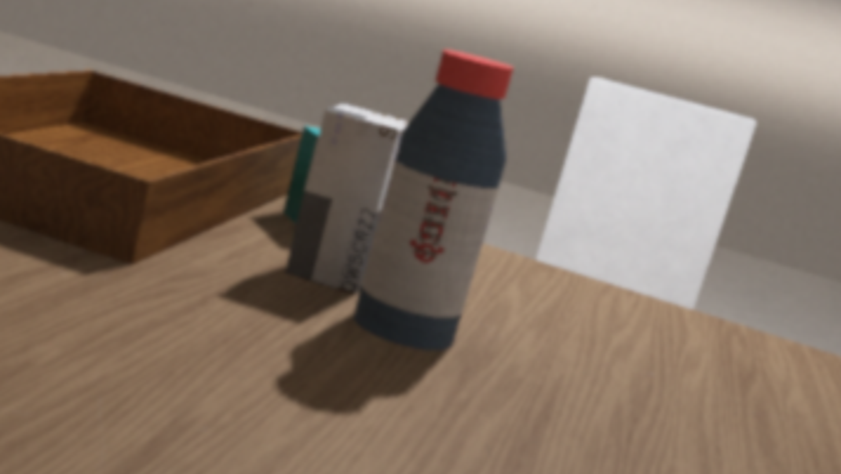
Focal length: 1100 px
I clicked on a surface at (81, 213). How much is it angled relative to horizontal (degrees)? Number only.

90

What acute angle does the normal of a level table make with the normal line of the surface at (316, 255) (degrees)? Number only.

90

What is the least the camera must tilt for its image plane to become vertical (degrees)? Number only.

13

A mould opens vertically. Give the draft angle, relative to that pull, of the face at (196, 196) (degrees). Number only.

0

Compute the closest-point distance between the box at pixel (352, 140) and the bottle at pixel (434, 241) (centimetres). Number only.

1.5

